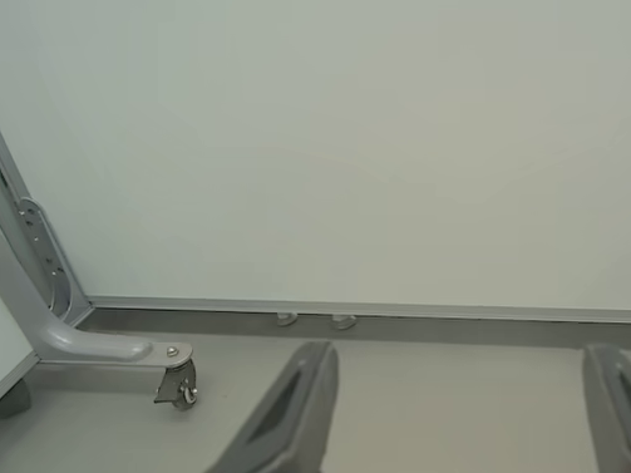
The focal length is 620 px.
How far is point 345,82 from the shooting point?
30.34 inches

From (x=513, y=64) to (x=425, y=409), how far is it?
439 millimetres

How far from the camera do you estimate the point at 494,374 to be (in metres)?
0.832

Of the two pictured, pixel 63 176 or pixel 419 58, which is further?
pixel 63 176

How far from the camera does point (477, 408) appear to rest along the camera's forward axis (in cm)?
77.8

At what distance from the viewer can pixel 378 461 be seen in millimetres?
734

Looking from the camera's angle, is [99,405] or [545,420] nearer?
[545,420]

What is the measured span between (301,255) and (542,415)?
40.4 cm

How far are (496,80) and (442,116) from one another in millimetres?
74

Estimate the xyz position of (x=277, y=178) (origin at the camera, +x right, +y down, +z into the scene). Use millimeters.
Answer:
(-44, -74, 860)

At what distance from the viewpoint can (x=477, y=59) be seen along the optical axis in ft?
2.317

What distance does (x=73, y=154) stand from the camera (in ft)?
3.140

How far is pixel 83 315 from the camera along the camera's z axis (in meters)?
1.104

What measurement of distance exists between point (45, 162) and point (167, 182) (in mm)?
185

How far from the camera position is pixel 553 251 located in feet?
2.513

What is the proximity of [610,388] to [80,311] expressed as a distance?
1.107 metres

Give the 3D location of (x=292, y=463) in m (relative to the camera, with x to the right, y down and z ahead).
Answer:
(-0.003, 0.031, 0.084)

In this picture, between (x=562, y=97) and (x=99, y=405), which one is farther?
(x=99, y=405)

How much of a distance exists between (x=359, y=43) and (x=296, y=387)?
692mm

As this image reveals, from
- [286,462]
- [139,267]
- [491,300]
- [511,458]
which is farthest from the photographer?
[139,267]

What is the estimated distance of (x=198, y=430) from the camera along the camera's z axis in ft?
2.834

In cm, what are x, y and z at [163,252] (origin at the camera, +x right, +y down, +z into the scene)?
(-22.0, 2.7, 98.9)

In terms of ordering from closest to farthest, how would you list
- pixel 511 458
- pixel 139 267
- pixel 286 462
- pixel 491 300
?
pixel 286 462
pixel 511 458
pixel 491 300
pixel 139 267
